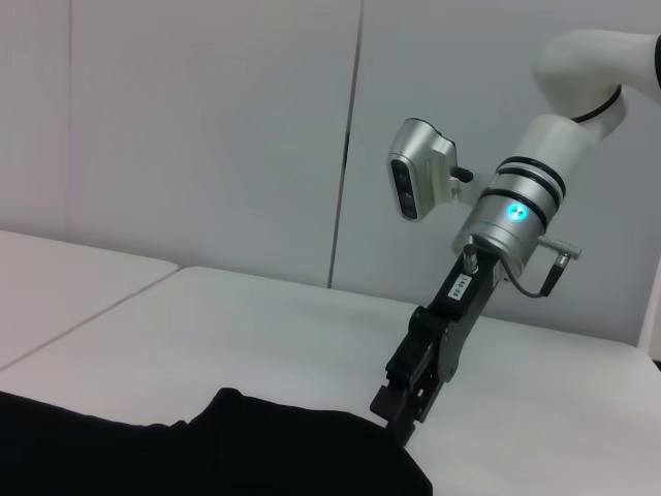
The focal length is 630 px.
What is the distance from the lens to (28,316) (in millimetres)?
635

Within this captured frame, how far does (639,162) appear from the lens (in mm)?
733

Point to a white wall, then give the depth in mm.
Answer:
[207,124], 827 mm

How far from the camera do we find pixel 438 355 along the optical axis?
45.6cm

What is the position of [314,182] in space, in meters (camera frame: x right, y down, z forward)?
(-0.012, -0.091, 0.818)

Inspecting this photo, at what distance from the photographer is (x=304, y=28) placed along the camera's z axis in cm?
77.1

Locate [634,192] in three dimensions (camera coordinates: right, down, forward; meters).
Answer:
(0.363, -0.069, 0.742)

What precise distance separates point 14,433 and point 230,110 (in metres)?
0.500

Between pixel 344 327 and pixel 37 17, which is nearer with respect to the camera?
pixel 344 327

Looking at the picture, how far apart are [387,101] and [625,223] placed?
0.317 m

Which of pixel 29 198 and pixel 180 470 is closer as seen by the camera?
pixel 180 470

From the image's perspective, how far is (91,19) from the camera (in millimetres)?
821

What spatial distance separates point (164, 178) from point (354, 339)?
36.6 cm

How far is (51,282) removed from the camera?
735 millimetres

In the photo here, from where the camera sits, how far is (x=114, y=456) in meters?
0.408

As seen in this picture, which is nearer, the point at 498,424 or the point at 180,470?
the point at 180,470

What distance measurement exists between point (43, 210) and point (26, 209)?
0.028 m

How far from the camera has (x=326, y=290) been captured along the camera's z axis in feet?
2.704
